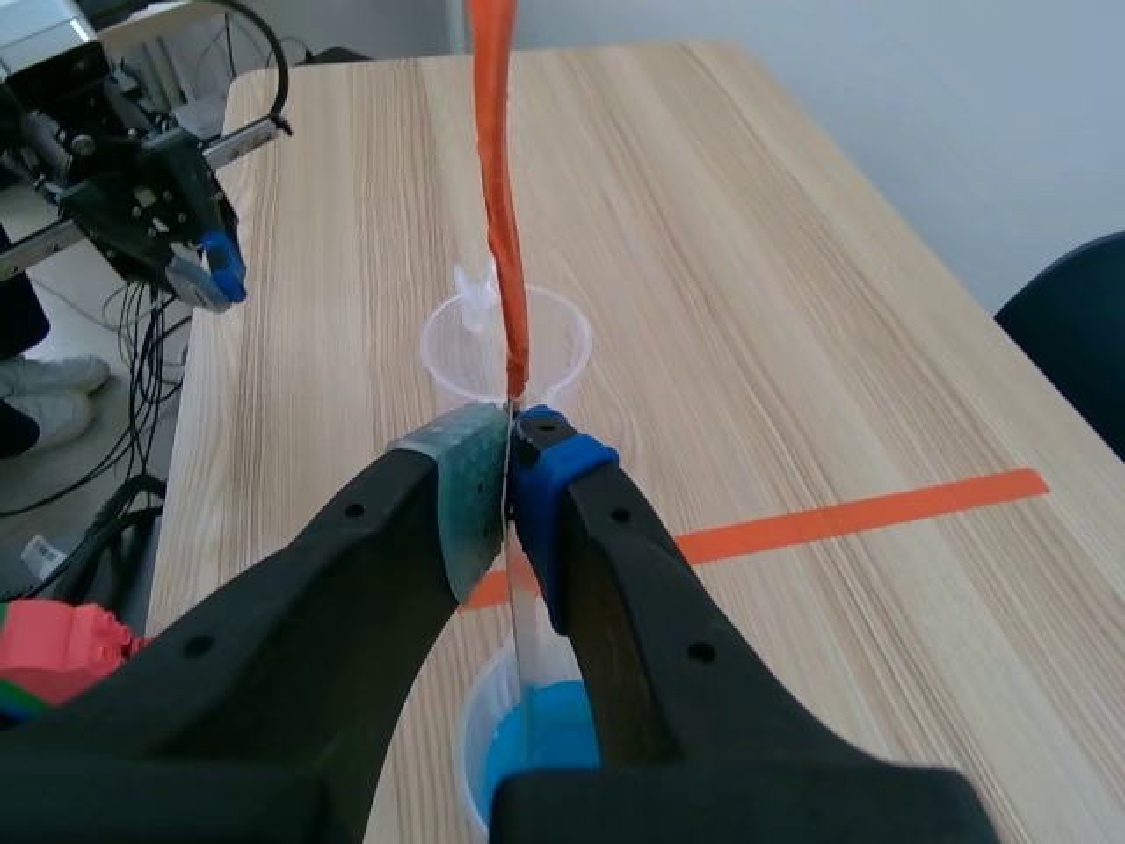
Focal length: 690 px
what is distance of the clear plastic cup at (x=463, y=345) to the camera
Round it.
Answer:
0.41 m
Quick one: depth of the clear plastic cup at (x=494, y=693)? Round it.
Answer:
0.29 m
